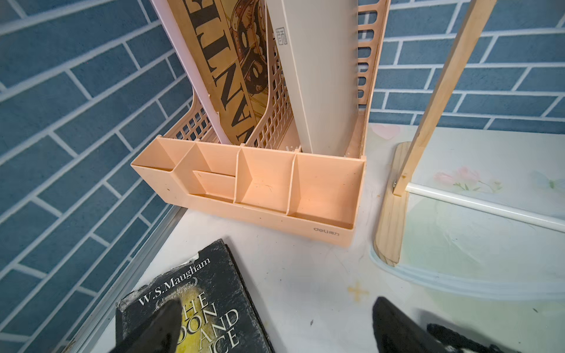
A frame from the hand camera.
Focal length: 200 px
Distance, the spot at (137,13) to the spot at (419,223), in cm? 50.9cm
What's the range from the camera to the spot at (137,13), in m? 0.303m
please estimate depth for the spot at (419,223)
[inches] 10.8in
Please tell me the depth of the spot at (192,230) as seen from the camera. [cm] 32.3cm
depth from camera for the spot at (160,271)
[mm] 293mm
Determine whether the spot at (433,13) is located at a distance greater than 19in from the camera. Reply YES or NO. NO
